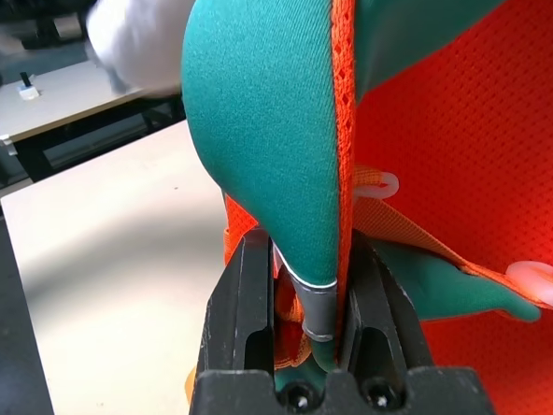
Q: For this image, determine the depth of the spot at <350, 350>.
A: 8.4 cm
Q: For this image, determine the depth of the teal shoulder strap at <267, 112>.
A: 7.9 cm
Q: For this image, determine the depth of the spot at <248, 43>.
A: 7.6 cm
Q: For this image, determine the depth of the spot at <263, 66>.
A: 7.6 cm
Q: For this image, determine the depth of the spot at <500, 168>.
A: 14.2 cm
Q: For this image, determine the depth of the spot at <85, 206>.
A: 55.9 cm
